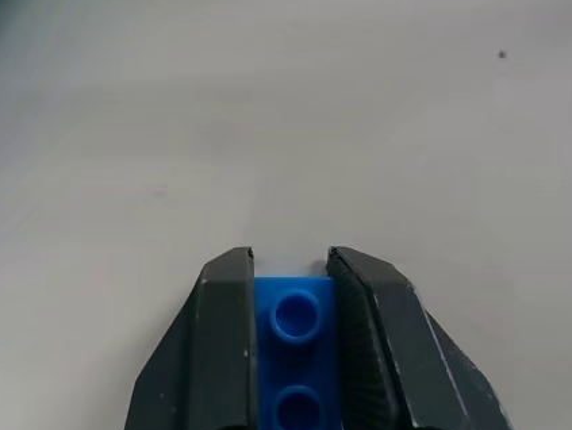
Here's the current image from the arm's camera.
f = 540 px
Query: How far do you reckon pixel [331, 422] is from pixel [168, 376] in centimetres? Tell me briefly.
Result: 3.2cm
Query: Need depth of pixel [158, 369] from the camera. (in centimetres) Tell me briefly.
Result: 6.7cm, roughly.
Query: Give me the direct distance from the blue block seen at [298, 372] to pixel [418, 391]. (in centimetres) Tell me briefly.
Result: Best guess: 2.8cm.
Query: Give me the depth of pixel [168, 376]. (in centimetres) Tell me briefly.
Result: 6.6cm from the camera.
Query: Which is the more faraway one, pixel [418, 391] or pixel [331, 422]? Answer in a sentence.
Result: The farther one is pixel [331, 422].
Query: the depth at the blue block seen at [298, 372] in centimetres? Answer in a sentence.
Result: Its depth is about 8.6cm.
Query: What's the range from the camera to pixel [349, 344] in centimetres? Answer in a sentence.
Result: Its depth is about 8.1cm.
